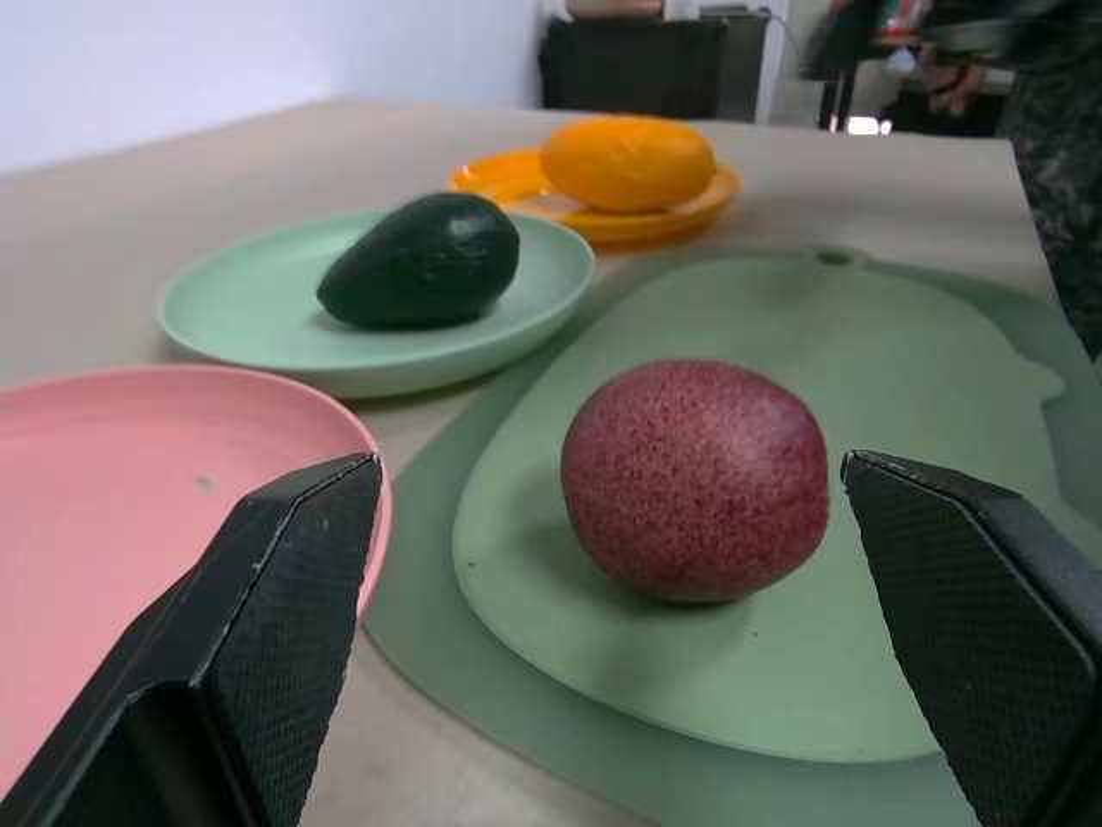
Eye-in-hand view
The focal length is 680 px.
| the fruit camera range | 14 cm |
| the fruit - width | 6 cm |
